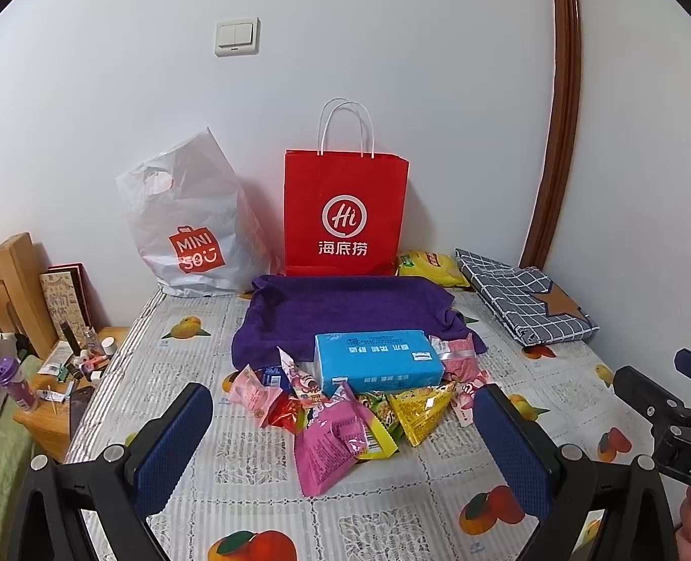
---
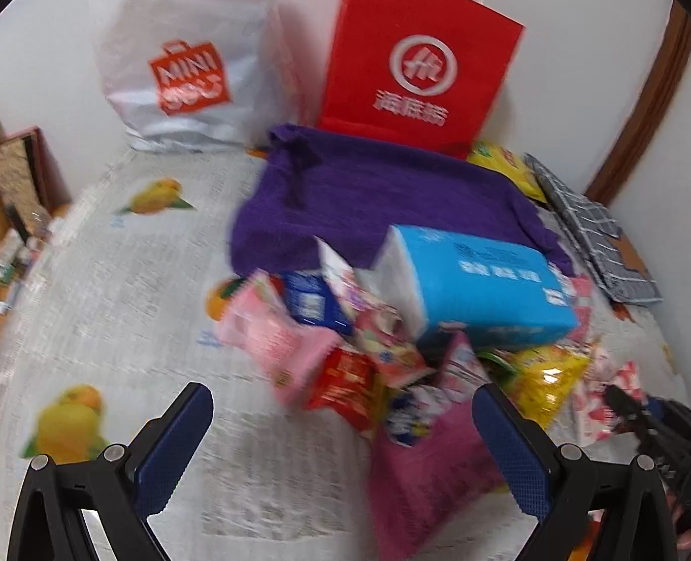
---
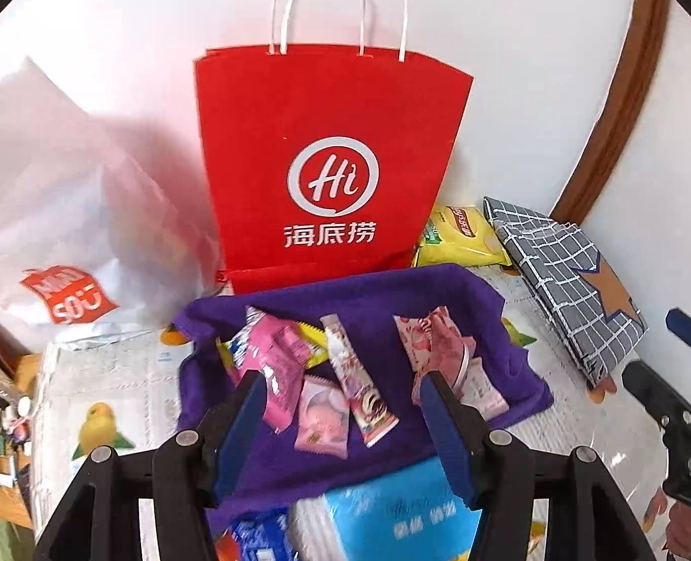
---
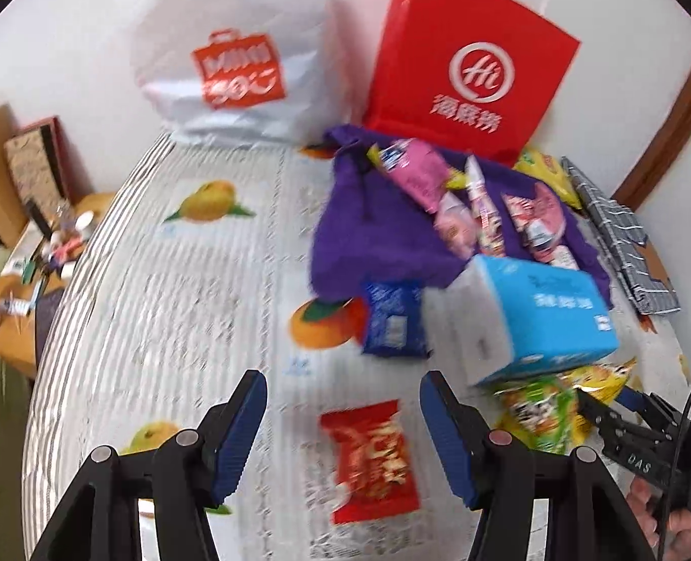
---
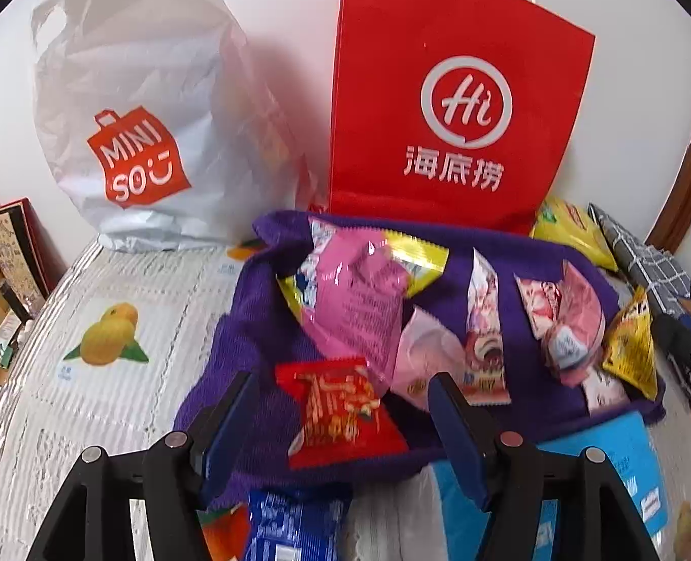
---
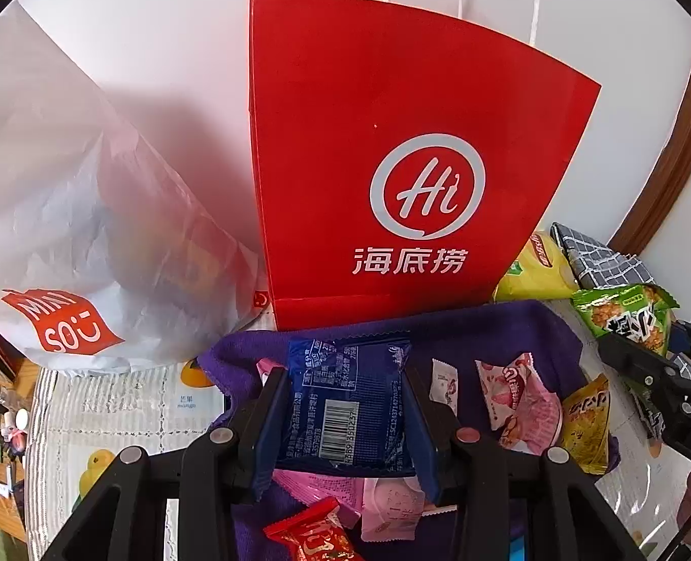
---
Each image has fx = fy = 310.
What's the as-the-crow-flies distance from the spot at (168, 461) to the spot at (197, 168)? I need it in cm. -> 24.7
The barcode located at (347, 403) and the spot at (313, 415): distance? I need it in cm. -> 1.3
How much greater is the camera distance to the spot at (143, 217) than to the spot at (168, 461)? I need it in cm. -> 9.0
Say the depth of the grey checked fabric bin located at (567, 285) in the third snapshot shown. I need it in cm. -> 42.4
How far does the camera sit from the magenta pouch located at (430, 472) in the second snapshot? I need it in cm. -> 11.6
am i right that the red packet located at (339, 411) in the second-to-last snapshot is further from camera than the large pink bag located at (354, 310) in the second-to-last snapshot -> No.
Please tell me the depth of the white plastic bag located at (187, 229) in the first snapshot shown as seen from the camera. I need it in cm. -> 49.8
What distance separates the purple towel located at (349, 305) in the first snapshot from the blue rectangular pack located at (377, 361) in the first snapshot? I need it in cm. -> 22.1
